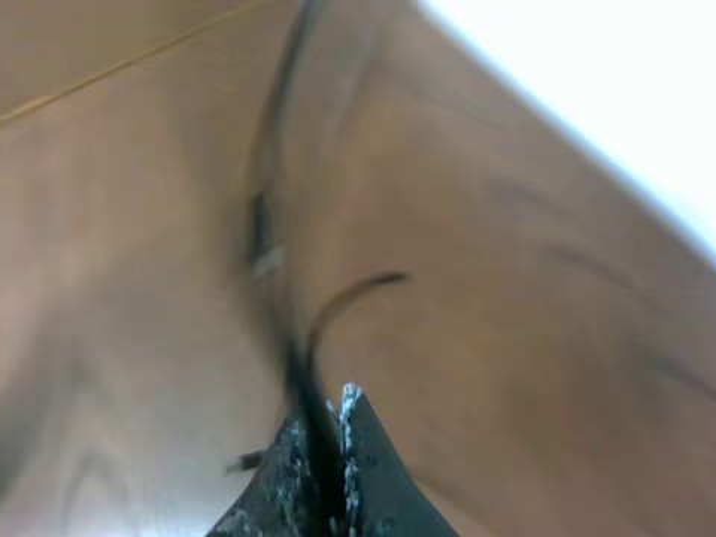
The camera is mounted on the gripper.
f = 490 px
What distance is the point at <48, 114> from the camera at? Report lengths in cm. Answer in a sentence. Measured from the camera, the point at <48, 114> is 73.6 centimeters away.
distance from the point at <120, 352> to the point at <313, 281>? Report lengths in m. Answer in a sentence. From the point at <120, 352> to the point at <313, 281> it is 0.216 meters.
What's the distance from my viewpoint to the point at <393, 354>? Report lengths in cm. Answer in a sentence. In camera coordinates, the point at <393, 354> has a depth of 43.7 centimeters.
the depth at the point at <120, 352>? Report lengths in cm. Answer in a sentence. The z-distance from the camera to the point at <120, 352> is 48.4 centimeters.
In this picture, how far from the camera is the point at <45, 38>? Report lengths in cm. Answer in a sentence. From the lens, the point at <45, 38> is about 66.6 centimeters away.
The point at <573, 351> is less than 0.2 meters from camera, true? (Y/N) N
